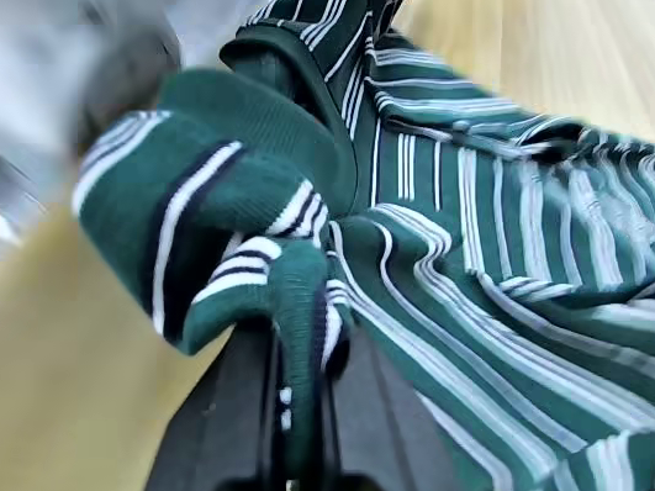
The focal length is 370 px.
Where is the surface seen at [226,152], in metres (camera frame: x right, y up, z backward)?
(-0.024, 0.022, -0.090)

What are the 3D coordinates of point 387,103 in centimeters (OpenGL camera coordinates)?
(3.6, 8.4, -22.9)

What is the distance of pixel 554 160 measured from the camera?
0.25 metres

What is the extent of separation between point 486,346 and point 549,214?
0.361 feet

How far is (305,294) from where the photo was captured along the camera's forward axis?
0.238 ft

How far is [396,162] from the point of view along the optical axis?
218 millimetres

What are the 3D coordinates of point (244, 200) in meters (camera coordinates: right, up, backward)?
(-0.019, 0.010, -0.084)

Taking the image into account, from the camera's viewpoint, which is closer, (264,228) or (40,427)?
(264,228)

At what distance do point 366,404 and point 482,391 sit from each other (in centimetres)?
10.2

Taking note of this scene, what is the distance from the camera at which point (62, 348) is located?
133mm

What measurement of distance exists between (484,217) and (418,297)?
0.260ft

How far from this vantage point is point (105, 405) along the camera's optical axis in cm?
12.6

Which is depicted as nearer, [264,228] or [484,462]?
[264,228]

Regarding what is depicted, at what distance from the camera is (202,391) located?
63mm

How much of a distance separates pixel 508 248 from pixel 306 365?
168mm

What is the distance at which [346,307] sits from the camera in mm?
76

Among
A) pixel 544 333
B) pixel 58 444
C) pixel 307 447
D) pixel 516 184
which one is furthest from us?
pixel 516 184

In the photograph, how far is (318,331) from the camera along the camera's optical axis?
7.0 centimetres

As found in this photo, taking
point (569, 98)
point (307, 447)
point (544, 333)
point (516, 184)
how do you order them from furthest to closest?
point (569, 98) > point (516, 184) > point (544, 333) > point (307, 447)

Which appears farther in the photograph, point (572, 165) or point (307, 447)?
point (572, 165)

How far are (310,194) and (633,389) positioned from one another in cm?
17.6

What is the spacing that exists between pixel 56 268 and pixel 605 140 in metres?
0.33

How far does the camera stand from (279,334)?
0.07 metres
